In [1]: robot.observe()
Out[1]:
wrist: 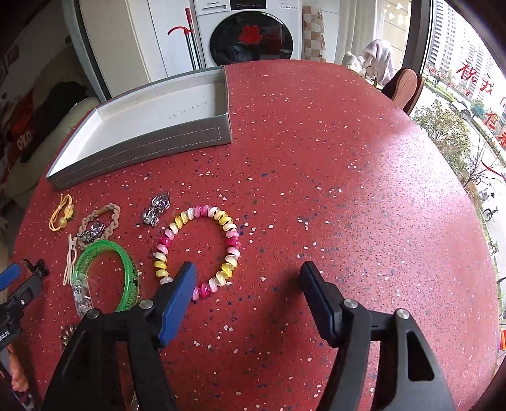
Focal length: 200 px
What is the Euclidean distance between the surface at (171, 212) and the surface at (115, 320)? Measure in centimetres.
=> 11.1 centimeters.
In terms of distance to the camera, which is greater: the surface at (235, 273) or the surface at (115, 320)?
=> The surface at (235, 273).
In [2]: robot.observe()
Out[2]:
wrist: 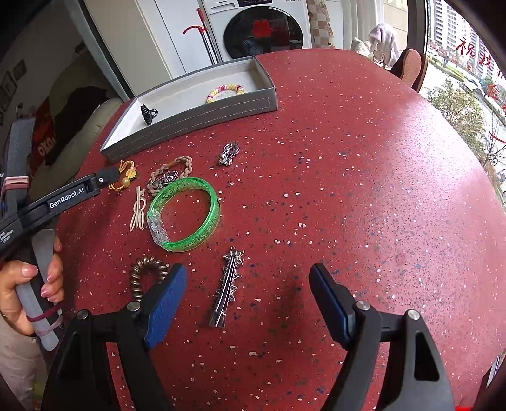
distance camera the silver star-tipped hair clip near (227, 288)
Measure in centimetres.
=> 13.1 centimeters.
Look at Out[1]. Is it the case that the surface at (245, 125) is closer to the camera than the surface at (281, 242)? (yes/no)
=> No.
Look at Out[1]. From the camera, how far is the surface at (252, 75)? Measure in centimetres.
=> 33.3 centimeters.
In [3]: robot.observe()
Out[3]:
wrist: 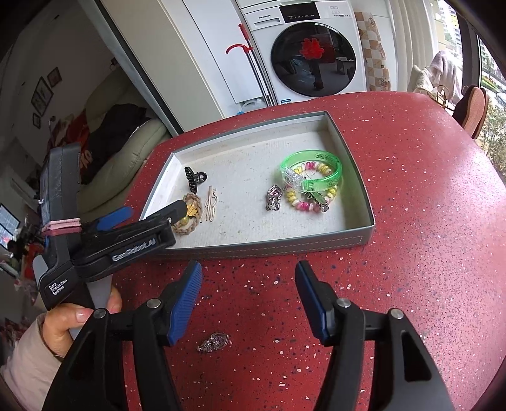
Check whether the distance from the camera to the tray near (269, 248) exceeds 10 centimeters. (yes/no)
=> Yes.
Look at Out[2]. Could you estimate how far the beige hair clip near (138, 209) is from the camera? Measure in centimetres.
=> 19.8 centimeters.
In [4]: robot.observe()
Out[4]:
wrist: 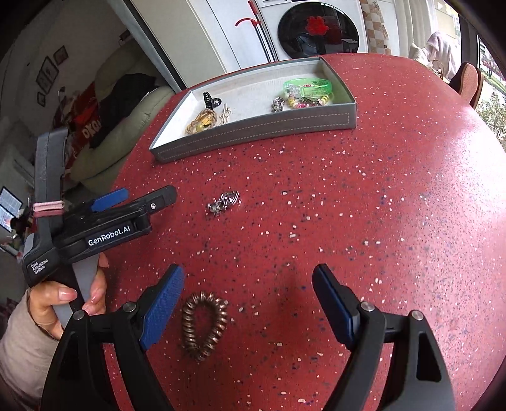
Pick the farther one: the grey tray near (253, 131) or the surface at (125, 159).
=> The surface at (125, 159).
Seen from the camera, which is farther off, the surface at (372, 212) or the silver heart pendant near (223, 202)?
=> The silver heart pendant near (223, 202).
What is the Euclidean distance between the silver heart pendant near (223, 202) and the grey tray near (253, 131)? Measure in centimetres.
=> 9.8 centimeters.
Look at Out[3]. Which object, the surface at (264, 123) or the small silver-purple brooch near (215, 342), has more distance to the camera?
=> The surface at (264, 123).
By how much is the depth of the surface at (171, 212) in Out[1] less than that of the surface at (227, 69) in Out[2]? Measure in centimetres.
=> 19.5 centimeters.
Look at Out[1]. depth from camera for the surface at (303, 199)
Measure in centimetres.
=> 15.8 centimeters.
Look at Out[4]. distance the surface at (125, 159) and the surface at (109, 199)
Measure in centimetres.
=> 101.7 centimeters.
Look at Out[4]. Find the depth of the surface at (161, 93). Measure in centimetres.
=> 91.7 centimeters.
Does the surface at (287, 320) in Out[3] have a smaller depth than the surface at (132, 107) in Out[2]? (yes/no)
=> Yes.
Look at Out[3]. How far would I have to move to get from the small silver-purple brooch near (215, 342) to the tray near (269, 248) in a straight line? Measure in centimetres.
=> 10.8 centimeters.
